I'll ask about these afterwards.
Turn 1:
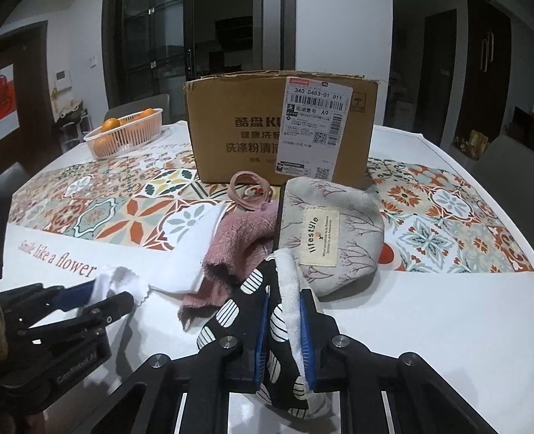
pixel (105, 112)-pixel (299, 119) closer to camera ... pixel (299, 119)
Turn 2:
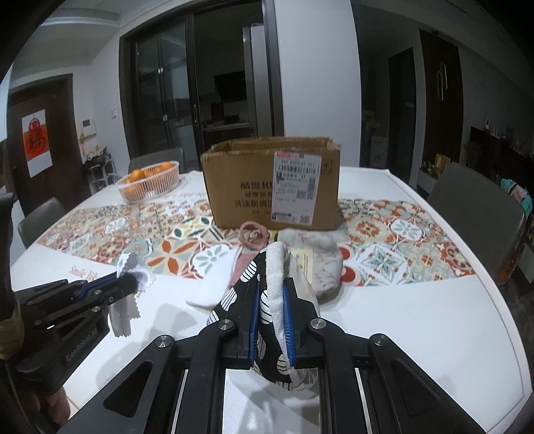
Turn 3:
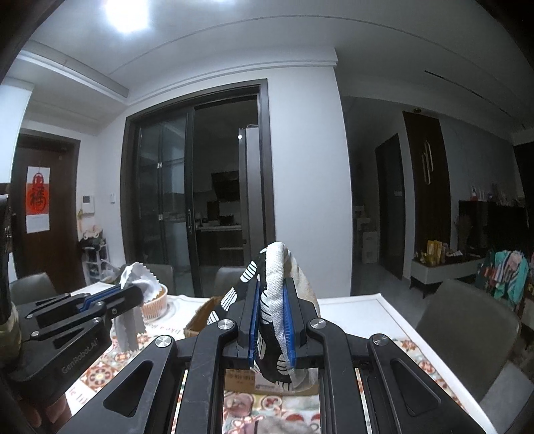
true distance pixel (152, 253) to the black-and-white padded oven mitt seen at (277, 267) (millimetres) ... 2107
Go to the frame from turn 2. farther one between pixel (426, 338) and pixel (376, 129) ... pixel (376, 129)
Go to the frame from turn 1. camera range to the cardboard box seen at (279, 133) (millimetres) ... 270
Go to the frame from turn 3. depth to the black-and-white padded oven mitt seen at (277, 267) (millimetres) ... 113
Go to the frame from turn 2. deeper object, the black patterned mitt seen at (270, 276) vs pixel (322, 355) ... black patterned mitt seen at (270, 276)
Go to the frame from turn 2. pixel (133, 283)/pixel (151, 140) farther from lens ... pixel (151, 140)
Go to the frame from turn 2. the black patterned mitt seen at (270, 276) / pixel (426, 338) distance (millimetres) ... 221
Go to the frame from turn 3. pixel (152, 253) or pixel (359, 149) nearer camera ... pixel (152, 253)
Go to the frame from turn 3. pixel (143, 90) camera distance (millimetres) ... 1509
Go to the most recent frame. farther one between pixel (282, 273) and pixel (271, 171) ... pixel (271, 171)
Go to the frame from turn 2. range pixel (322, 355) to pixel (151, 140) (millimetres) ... 2243
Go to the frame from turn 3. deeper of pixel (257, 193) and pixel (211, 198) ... pixel (211, 198)
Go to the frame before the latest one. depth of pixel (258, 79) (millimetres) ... 1357
